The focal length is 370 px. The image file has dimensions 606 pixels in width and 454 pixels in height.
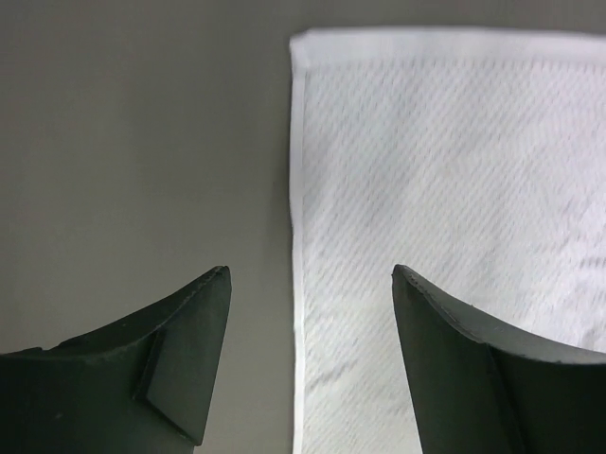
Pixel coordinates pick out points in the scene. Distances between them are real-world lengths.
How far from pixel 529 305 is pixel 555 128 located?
115 millimetres

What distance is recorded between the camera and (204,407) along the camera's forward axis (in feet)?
0.379

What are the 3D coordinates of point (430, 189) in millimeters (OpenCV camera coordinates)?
(67, -21, 203)

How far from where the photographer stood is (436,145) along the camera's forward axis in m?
0.195

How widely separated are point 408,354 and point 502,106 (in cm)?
14.6

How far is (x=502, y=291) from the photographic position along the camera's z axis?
23.7 centimetres

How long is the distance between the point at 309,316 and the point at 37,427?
0.171 m

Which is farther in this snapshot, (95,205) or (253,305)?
(253,305)

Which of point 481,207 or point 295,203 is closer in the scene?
point 295,203

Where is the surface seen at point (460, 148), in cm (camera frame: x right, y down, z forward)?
(8.2, -4.3, 19.9)

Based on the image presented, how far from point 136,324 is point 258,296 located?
0.399 feet

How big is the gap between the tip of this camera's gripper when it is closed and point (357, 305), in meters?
0.081

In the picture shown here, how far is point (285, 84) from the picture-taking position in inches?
6.76

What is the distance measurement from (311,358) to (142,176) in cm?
14.2

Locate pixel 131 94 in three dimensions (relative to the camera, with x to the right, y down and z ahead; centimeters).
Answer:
(-7.8, -5.9, 16.1)

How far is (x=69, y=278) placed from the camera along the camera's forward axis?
18.3 cm

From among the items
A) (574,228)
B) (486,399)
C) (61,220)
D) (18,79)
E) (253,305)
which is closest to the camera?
(486,399)

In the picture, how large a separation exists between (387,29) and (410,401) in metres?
0.231

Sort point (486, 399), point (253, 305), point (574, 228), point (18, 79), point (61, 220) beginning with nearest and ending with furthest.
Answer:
point (486, 399)
point (18, 79)
point (61, 220)
point (253, 305)
point (574, 228)

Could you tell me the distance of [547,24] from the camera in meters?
0.185

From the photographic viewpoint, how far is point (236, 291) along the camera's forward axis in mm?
202

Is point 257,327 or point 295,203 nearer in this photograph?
point 295,203

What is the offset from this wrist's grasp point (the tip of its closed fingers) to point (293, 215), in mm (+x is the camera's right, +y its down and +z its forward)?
(-9, -26, 44)

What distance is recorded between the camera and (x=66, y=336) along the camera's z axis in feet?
0.630

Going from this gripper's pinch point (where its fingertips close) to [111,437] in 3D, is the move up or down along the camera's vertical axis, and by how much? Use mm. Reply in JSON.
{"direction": "down", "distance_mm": 20}

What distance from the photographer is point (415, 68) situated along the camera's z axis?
180 mm

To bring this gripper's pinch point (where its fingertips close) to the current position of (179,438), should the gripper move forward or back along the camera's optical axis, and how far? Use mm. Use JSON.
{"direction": "back", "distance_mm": 55}
